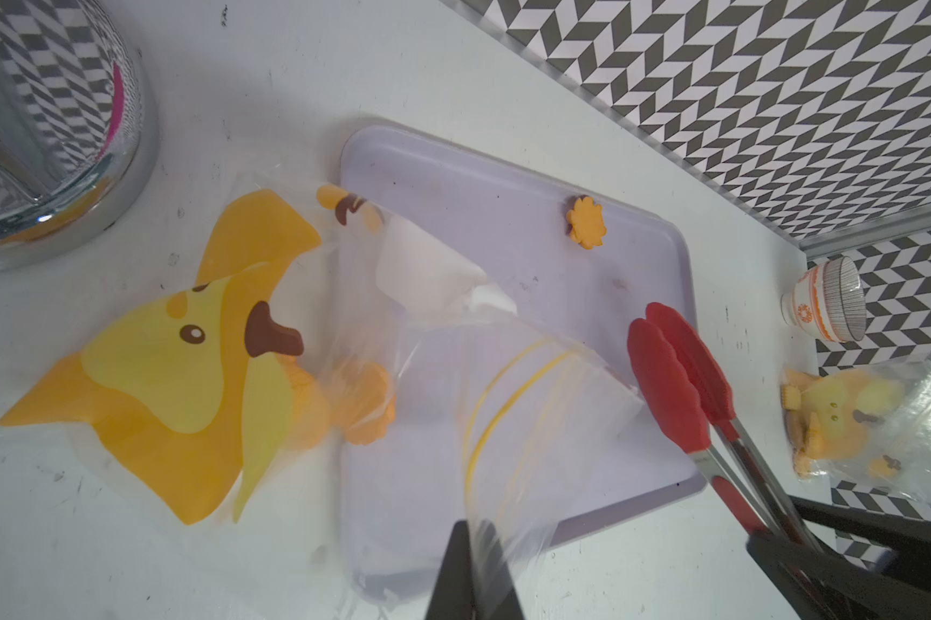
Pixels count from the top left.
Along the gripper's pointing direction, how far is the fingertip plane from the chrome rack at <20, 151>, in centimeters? about 9.9 cm
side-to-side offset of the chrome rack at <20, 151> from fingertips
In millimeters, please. left: 174 mm
